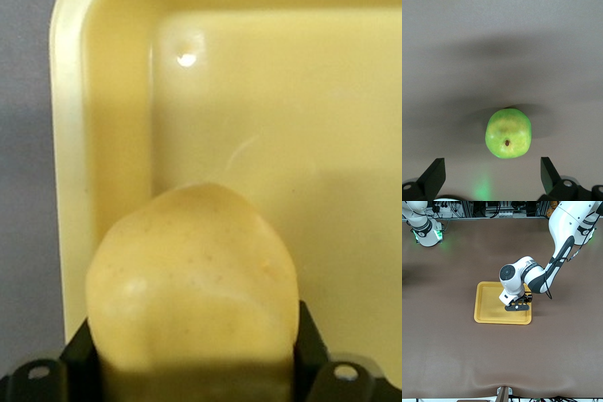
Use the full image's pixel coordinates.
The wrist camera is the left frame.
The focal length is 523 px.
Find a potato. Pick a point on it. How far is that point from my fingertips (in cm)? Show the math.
Where the fingertips would meet: at (202, 349), depth ≈ 16.4 cm
Potato: at (191, 328), depth ≈ 12.4 cm
Ahead = object depth − fingertip depth = 12.4 − 16.4 = -4.0 cm
Right of the fingertips ≈ 0.0 cm
Down from the fingertips ≈ -2.0 cm
Straight-line distance = √(ahead² + right² + down²) = √((-4.0)² + 0.0² + (-2.0)²) = 4.5 cm
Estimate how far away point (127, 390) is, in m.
0.13
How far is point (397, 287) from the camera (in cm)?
19.4
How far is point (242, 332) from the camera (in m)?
0.12
